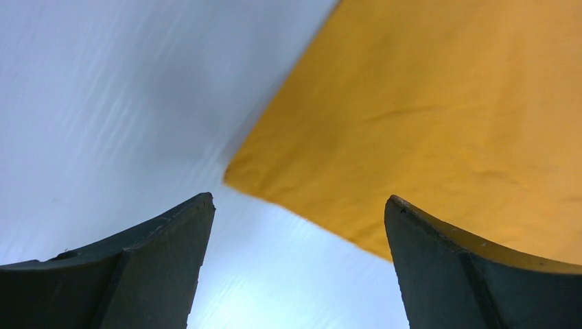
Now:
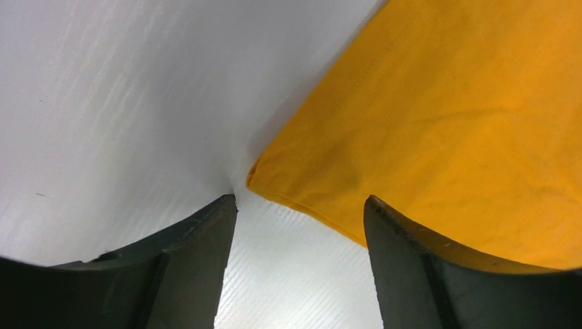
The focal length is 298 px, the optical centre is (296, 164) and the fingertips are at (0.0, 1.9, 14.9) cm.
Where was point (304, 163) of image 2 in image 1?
[271, 161]
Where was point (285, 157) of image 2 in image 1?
[254, 157]
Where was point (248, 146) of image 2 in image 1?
[222, 149]
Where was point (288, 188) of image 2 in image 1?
[260, 184]
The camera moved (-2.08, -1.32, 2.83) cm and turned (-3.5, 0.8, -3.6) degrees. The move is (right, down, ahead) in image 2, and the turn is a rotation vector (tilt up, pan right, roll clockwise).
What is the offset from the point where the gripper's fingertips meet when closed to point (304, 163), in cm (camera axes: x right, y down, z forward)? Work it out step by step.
In image 1: (271, 161)
Lens distortion: small
With the camera's turn undone = (271, 161) rotated by (3.5, -0.8, 3.6) degrees = (268, 141)
Parallax in x = 268 - 304 = -36 px
Pixels from centre = 268 - 296 = -28 px
Depth = (focal length × move right - pixels from centre × move ahead) / parallax = (298 × (-2.08) - (-28) × 2.83) / (-36) = (-619.84 - (-79.24)) / (-36) = -540.6 / (-36) = 15.0 cm
Right of the camera = (x - centre x) × depth / focal length = (304 - 296) × 15.0 / 298 = 0.4 cm
Down from the camera = (y - centre y) × depth / focal length = (163 - 164) × 15.0 / 298 = -0.1 cm
From the fingertips = (right, down, depth) - fingertips = (0.4, -0.1, 15.0) - (0.0, 1.9, 14.9) = (0.4, -2.0, 0.1) cm
Between the fingers? no
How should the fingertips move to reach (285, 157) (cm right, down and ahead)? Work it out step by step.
In image 1: (254, 157)
Lens distortion: small
With the camera's turn undone = (254, 157) rotated by (3.5, -0.8, 3.6) degrees = (251, 136)
Parallax in x = 251 - 285 = -34 px
Pixels from centre = 251 - 296 = -45 px
Depth = (focal length × move right - pixels from centre × move ahead) / parallax = (298 × (-2.08) - (-45) × 2.83) / (-34) = (-619.84 - (-127.35)) / (-34) = -492.49 / (-34) = 14.5 cm
Right of the camera = (x - centre x) × depth / focal length = (285 - 296) × 14.5 / 298 = -0.5 cm
Down from the camera = (y - centre y) × depth / focal length = (157 - 164) × 14.5 / 298 = -0.3 cm
From the fingertips = (right, down, depth) - fingertips = (-0.5, -0.3, 14.5) - (0.0, 1.9, 14.9) = (-0.5, -2.2, -0.4) cm
Between the fingers? maybe
